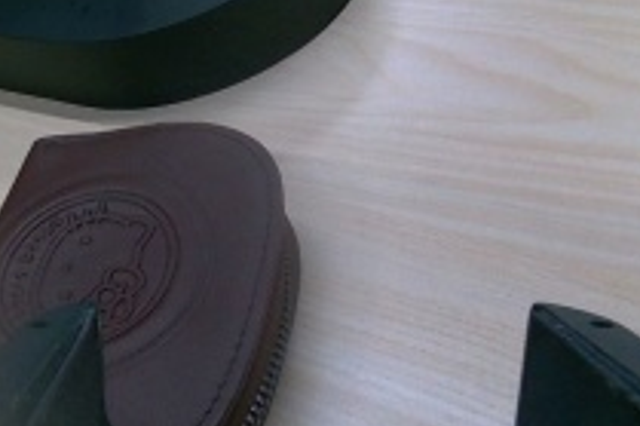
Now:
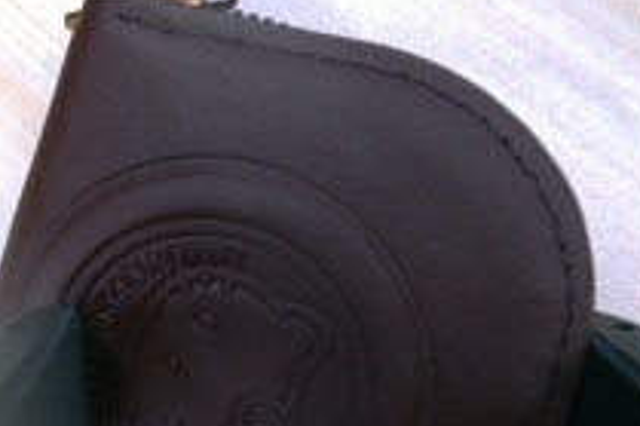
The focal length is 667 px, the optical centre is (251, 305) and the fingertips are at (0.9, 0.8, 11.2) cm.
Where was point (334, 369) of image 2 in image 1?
[157, 238]
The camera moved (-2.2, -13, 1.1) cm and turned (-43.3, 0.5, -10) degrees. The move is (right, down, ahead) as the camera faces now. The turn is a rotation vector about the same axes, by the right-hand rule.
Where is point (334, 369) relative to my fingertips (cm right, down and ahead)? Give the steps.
Match in image 1: (157, 238)
Lens distortion: small
Without the rotation = (157, 238) rotated by (43.3, -0.5, 10) degrees = (181, -492)
Shift in y = -492 - 369 = -861 px
Pixels from centre = -492 - 305 = -797 px
Depth = (focal length * move down - pixels from centre * move ahead) / shift = (667 * (-13) - (-797) * 1.1) / (-861) = (-8671 - (-876.7)) / (-861) = -7794.3 / (-861) = 9.1 cm
Right of the camera = (x - centre x) * depth / focal length = (334 - 251) * 9.1 / 667 = 1.1 cm
Down from the camera = (y - centre y) * depth / focal length = (369 - 305) * 9.1 / 667 = 0.9 cm
From the fingertips = (right, down, depth) - fingertips = (1.1, 0.9, 9.1) - (0.9, 0.8, 11.2) = (0.2, 0.1, -2.1) cm
Between the fingers? yes
